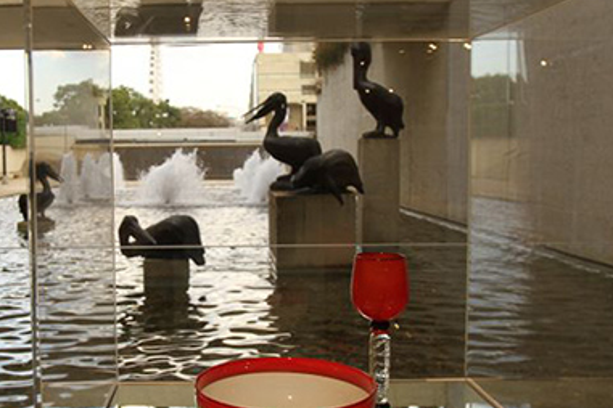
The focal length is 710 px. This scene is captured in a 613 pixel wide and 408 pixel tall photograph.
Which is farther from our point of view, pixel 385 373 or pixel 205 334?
pixel 205 334

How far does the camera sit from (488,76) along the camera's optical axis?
2.15 m

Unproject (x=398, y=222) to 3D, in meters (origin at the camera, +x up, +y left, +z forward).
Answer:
(-0.13, -0.62, 5.01)

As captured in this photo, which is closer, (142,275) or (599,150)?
(599,150)

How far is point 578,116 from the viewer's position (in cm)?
195

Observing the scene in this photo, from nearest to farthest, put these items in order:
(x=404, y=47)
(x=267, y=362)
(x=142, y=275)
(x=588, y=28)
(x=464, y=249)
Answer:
(x=267, y=362), (x=588, y=28), (x=404, y=47), (x=142, y=275), (x=464, y=249)

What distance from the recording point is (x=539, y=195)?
2265mm

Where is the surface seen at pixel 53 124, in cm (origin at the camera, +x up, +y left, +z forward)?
(11, 36, 97)

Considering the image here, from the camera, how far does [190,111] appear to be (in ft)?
13.7

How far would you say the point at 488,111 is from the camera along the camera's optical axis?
2441 millimetres

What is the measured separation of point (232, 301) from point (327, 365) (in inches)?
110

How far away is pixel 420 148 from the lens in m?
5.22

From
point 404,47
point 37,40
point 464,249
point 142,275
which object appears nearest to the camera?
point 37,40

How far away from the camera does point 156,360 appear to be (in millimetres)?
2740

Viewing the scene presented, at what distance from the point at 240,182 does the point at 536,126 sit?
2568mm

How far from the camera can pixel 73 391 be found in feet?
3.40

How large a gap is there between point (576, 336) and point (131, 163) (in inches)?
114

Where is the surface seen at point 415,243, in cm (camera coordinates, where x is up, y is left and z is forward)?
(-27, -73, 495)

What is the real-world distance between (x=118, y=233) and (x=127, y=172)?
38 cm

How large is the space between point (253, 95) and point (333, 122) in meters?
0.78

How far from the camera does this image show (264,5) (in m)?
1.24

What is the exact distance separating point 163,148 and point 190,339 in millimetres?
1511

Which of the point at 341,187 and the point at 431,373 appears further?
the point at 341,187
